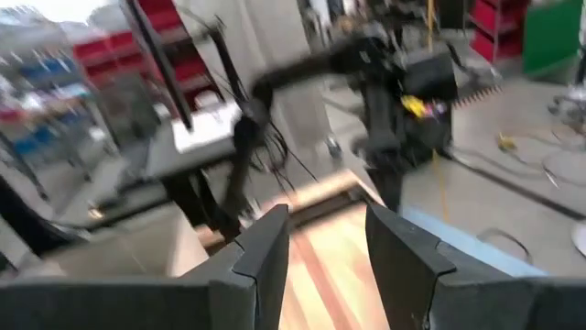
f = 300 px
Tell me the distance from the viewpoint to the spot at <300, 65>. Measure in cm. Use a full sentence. In camera coordinates, the spot at <300, 65> has a depth of 46.8 centimeters.
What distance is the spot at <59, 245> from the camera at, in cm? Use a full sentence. Along the camera's viewing axis, the spot at <59, 245> is 63.1 centimeters out.
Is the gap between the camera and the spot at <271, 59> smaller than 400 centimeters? Yes
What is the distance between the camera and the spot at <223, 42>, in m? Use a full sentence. Looking through the camera, the spot at <223, 42> is about 1.368 meters away.
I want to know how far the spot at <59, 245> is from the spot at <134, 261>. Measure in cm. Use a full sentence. The Euclidean distance from the spot at <59, 245> to the spot at <134, 261> measures 15.7 centimeters.
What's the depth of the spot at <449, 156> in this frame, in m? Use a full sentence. The distance from the camera to the spot at <449, 156> is 2.773 meters.
